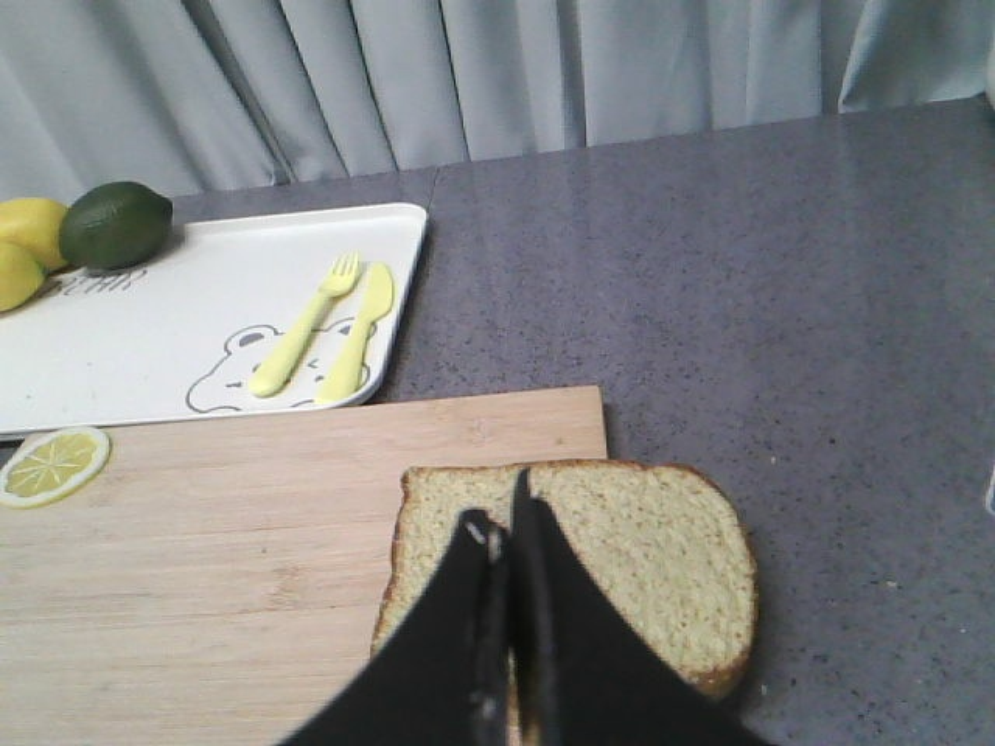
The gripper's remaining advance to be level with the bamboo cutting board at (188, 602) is 175 mm.
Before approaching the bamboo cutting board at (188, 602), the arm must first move 135 mm to the left and 145 mm down.
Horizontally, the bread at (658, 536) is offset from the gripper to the right.
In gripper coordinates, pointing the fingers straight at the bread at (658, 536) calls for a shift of 61 mm to the right and 102 mm down.
